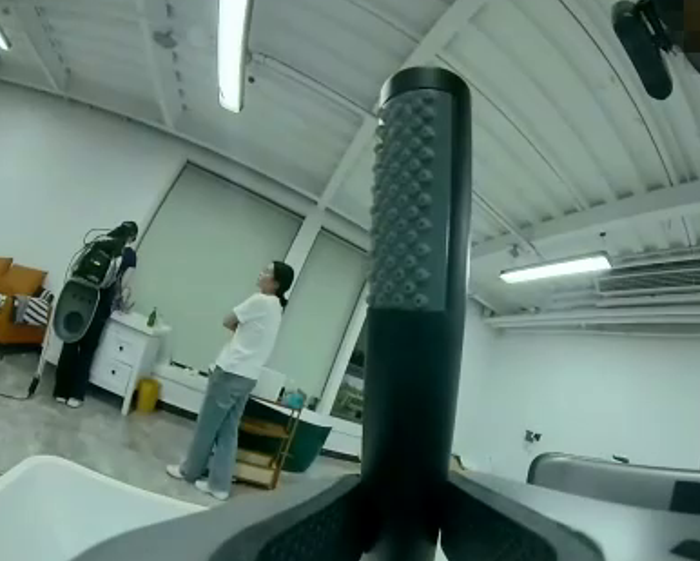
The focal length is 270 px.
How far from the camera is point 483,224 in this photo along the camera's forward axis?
2539mm

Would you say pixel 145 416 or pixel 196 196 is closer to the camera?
pixel 145 416

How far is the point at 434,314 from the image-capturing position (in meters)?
0.074

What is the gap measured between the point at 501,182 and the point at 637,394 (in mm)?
2479

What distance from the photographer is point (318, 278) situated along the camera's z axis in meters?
3.243

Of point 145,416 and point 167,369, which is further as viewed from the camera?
point 167,369

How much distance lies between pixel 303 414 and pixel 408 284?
102.59 inches

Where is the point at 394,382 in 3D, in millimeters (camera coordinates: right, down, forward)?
(12, 29, 73)

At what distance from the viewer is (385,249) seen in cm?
8.1

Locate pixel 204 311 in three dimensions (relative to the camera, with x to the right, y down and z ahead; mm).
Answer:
(-1521, 268, 2744)

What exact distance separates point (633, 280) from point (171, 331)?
14.663ft

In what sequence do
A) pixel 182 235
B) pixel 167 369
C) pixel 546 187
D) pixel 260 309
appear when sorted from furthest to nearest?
pixel 182 235 → pixel 167 369 → pixel 546 187 → pixel 260 309

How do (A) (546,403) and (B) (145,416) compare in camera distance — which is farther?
(A) (546,403)

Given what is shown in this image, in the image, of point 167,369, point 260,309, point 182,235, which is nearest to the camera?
point 260,309

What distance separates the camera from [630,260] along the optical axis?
5.578 feet

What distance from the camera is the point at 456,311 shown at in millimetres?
75

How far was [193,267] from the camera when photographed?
108.91 inches

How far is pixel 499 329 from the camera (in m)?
3.736

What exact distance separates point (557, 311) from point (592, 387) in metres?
0.975

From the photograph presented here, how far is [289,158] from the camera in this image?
288.2cm

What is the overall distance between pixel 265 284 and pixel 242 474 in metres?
1.313

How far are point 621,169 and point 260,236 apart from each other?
3255 mm

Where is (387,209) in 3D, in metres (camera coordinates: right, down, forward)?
(0.011, -0.022, 0.084)
